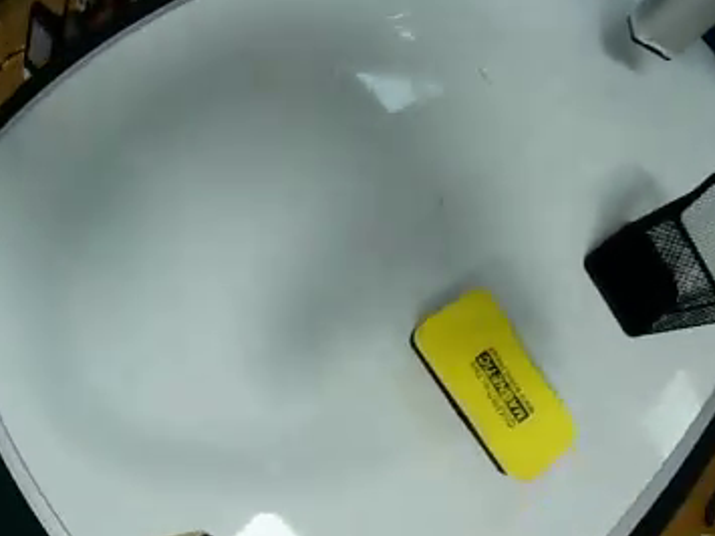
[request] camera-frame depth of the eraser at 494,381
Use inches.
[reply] 8.5
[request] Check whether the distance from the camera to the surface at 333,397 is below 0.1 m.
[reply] Nope
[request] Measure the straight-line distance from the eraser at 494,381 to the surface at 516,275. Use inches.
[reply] 3.2
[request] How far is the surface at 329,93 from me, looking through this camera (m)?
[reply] 0.291
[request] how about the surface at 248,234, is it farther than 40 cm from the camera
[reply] Nope
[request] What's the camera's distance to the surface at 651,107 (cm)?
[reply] 33.3
